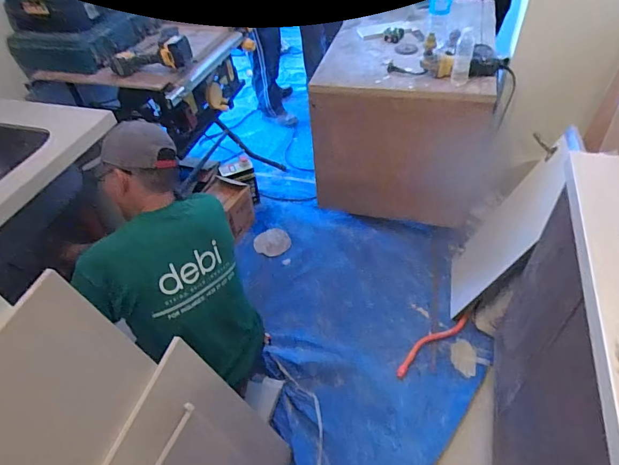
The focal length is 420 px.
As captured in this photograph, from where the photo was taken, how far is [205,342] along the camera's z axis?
1.118m

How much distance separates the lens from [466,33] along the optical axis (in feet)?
4.664

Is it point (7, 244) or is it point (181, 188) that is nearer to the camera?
point (7, 244)

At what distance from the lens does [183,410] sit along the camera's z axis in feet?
3.051

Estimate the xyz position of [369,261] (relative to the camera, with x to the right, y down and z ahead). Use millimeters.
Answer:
(280, 137, 1950)

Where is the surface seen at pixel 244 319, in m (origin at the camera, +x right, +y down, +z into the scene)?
(-0.190, 0.254, 1.216)

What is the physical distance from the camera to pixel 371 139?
189.2 centimetres

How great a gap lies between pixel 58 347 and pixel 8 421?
0.128 m

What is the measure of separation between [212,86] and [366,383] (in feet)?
4.641

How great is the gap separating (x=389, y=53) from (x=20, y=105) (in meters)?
1.583

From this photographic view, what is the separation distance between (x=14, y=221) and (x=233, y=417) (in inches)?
32.54

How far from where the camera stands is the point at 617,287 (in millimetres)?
691

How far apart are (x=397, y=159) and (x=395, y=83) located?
44.8 centimetres

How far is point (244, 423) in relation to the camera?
3.812 feet

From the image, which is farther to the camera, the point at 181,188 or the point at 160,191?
the point at 181,188

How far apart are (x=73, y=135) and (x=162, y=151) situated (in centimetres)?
46.5

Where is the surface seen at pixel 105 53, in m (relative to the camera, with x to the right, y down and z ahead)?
(-0.826, -0.724, 1.687)

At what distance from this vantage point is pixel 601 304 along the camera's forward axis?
0.680 m

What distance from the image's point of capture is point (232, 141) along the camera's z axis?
2580mm

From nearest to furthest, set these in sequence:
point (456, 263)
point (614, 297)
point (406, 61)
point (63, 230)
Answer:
1. point (614, 297)
2. point (63, 230)
3. point (406, 61)
4. point (456, 263)

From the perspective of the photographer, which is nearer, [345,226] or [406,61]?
[406,61]

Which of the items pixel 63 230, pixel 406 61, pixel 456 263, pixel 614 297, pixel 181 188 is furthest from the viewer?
pixel 181 188

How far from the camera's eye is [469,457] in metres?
1.338
